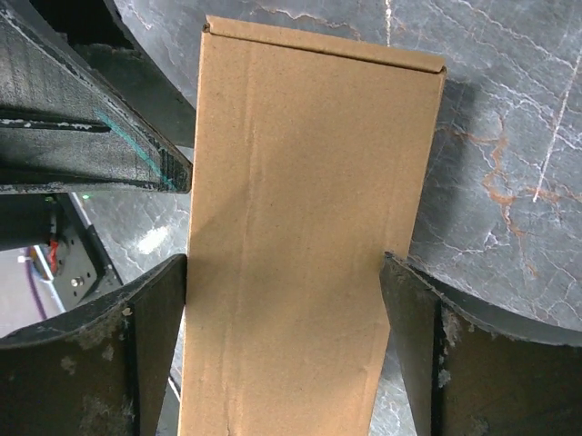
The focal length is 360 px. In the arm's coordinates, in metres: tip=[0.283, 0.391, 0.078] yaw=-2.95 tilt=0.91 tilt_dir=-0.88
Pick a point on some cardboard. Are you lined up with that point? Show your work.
Cardboard: pixel (316, 123)
Spot straight below the gripper: (284, 262)
Offset right in the image ≈ 0.015 m
Offset up in the image ≈ 0.055 m
Image right, in the arm's axes = (cos(yaw), sin(yaw)) = (cos(-2.95), sin(-2.95)) = (-0.982, -0.190)
Image up, in the arm's axes = (-sin(yaw), cos(yaw)) = (0.190, -0.982)
Move = offset right * image right + offset up * image up = 0.015 * (-0.982, -0.190) + 0.055 * (0.190, -0.982) = (-0.004, -0.057) m
Goal = tip + move = (0.283, 0.391) + (-0.004, -0.057) = (0.279, 0.334) m
Length of the move = sqrt((-0.004)^2 + (-0.057)^2) = 0.057 m
Lined up (within 0.02 m)? 0.057 >= 0.02, so no
